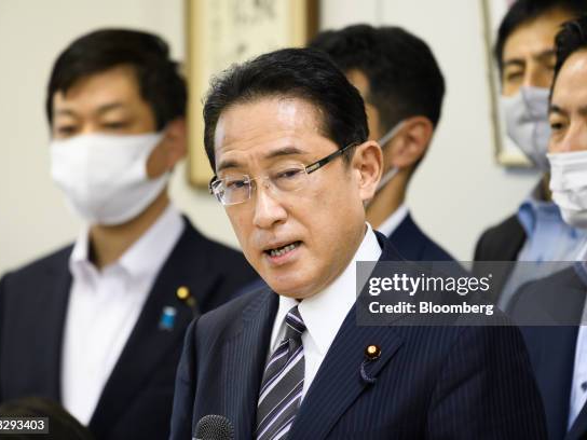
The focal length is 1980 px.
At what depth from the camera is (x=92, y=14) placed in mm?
9814

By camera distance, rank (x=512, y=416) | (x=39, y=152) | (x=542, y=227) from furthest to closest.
(x=39, y=152)
(x=542, y=227)
(x=512, y=416)

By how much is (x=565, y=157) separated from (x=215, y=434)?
56.5 inches

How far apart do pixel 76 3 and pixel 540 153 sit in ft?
16.0

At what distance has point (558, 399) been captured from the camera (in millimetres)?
4112

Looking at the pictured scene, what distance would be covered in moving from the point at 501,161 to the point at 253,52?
6.98 ft

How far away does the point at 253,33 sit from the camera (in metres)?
8.41

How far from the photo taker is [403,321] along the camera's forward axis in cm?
330

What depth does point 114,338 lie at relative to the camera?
589 centimetres

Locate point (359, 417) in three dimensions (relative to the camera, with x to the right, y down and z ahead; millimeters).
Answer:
(104, 312, 3121)

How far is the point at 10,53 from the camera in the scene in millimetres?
9979

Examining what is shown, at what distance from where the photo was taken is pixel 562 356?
4.19 metres

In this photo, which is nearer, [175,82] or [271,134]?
[271,134]

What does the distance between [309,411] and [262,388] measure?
255mm

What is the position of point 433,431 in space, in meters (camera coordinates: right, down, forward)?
(0.21, 0.32, 3.03)

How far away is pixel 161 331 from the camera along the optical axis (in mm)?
5547

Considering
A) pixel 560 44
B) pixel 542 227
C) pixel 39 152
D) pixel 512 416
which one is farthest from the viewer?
pixel 39 152

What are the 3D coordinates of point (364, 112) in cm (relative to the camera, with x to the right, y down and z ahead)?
(13, -20, 360)

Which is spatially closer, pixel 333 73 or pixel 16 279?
pixel 333 73

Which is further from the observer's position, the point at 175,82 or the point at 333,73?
the point at 175,82

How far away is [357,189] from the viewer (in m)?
3.50

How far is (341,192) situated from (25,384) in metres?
2.65

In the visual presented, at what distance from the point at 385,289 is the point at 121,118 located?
111 inches
